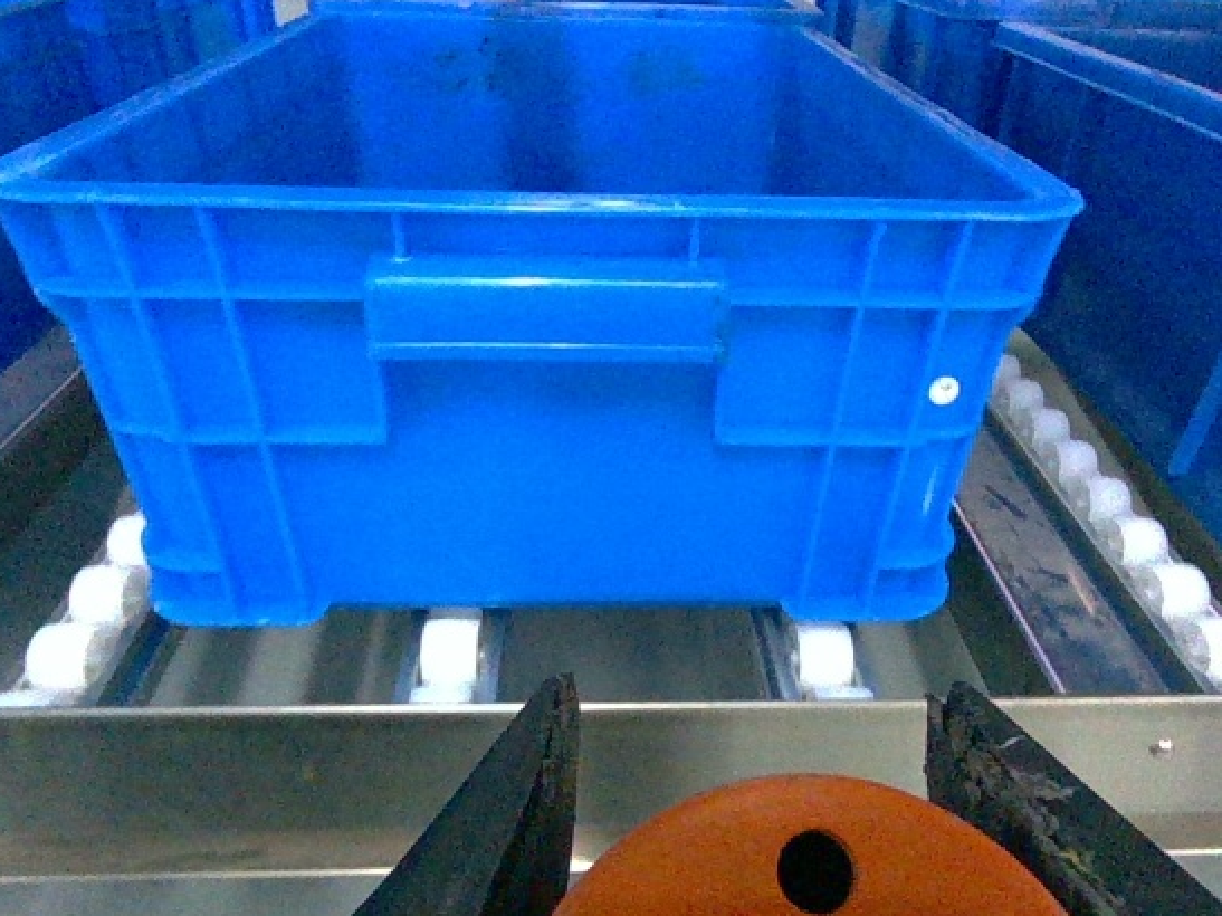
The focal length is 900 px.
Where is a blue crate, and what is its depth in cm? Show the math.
Location: (573, 316)
Edge pixels: (58, 314), (1030, 304)
Span in pixels = sqrt((1030 - 58)^2 + (314 - 304)^2) = 972 px
True span ≈ 29.3 cm
Distance = focal length * true span / span in pixels = 900 * 29.3 / 972 = 27.1 cm
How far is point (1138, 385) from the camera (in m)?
0.47
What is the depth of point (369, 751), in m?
0.29
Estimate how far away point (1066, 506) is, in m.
0.45
